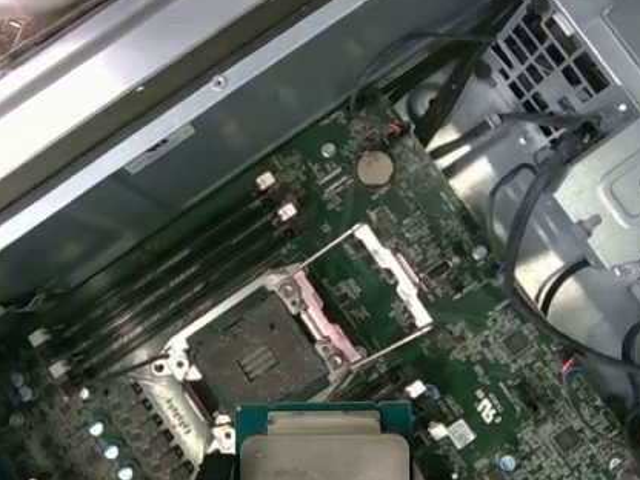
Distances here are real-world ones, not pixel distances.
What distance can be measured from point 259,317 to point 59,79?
19.3cm

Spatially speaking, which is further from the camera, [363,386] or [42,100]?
[42,100]

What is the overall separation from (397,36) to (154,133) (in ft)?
0.505

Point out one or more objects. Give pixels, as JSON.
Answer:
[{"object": "cpu cover", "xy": [397, 274]}]

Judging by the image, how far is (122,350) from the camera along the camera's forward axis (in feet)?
1.085

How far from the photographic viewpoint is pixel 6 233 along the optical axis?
0.618 feet

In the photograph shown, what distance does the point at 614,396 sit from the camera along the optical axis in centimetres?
35.0

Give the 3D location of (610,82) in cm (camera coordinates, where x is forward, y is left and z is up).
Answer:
(27.5, -12.8, 7.0)

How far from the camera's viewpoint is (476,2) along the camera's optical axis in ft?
1.115

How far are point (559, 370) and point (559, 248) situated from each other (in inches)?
2.71

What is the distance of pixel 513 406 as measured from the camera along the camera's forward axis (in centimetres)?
33.7

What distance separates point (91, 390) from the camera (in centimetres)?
32.8

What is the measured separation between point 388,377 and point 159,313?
5.12 inches

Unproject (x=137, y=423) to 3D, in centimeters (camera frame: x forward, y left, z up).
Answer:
(32.3, 9.8, -9.9)

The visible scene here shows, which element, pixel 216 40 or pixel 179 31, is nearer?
pixel 216 40

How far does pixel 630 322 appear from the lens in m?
0.356

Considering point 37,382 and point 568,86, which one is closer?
point 568,86

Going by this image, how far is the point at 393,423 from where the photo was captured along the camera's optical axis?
16.6 cm
